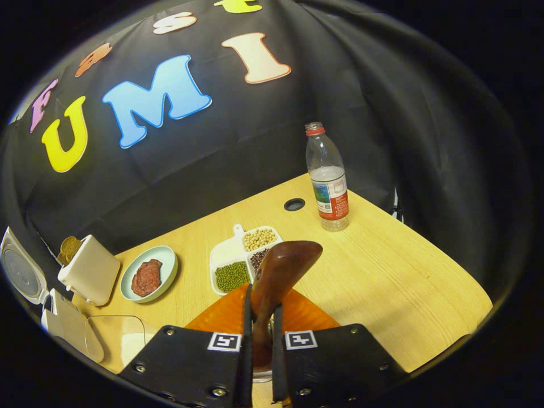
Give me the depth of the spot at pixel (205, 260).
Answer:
The spot at pixel (205, 260) has a depth from the camera of 0.360m.
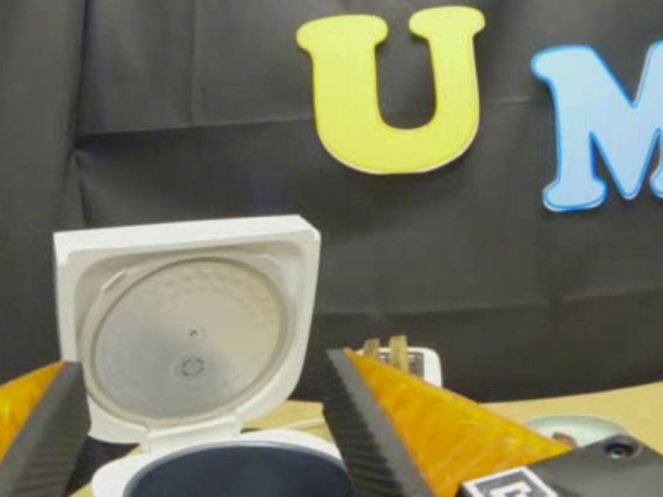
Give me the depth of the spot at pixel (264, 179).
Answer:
The spot at pixel (264, 179) has a depth from the camera of 0.992m.
